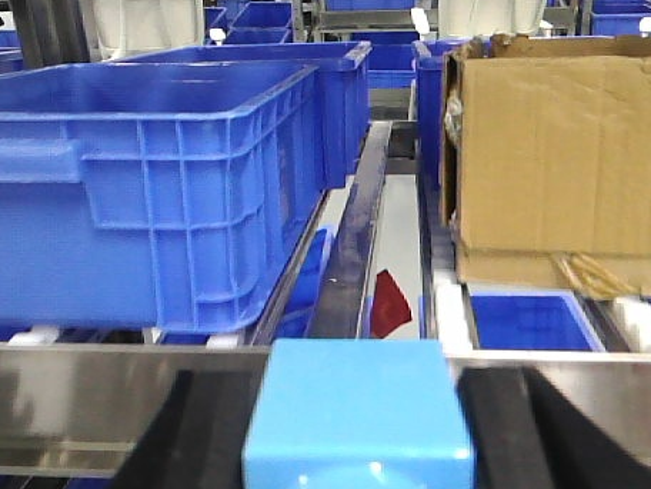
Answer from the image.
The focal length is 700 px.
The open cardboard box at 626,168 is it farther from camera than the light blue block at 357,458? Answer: yes
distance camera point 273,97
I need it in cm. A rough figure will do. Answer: About 57 cm from the camera.
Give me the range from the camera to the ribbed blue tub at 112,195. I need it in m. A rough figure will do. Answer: Maybe 0.50 m.
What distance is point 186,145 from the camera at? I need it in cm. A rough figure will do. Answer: That's 48 cm.
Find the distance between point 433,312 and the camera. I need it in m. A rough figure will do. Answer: That's 0.56 m.
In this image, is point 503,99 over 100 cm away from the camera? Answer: no
